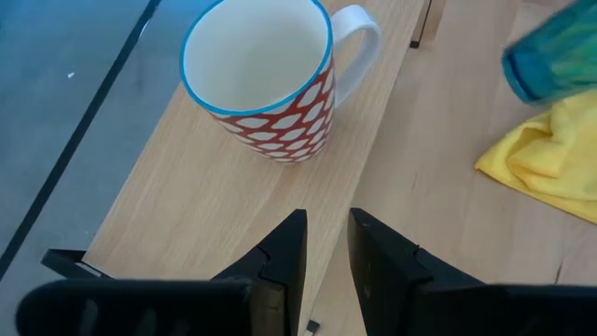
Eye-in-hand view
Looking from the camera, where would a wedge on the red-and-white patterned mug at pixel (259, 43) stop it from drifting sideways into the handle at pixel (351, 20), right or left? Right
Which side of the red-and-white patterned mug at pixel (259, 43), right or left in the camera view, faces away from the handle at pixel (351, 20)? Left
